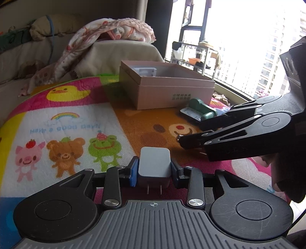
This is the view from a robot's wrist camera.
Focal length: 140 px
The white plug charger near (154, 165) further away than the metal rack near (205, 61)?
no
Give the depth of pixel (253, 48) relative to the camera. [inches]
64.4 inches.
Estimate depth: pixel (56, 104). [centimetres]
Depth: 25.8 centimetres.
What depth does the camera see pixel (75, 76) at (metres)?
I'd say 0.426 metres.
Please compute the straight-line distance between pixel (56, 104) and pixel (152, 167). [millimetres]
Straight line: 262 millimetres.
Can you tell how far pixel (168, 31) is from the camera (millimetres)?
Pixel (168, 31) sits about 993 millimetres away.
